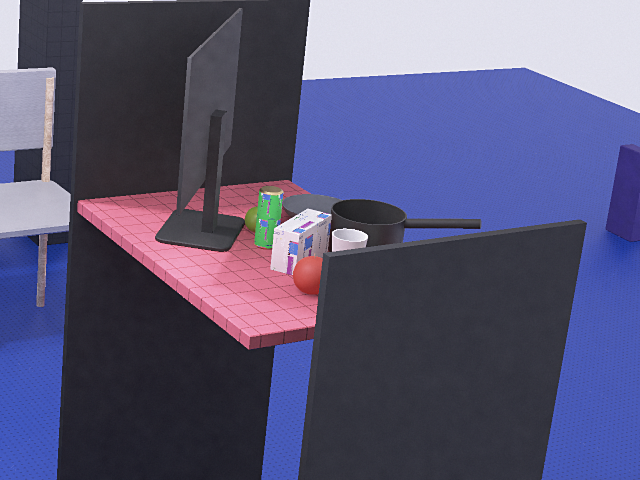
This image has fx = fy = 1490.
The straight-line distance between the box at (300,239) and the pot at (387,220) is 1.0 ft.
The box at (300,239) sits 10.3 ft from the camera.
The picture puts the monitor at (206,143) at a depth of 10.6 ft.
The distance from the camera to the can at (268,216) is 10.7 ft.
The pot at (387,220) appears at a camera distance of 11.1 ft.
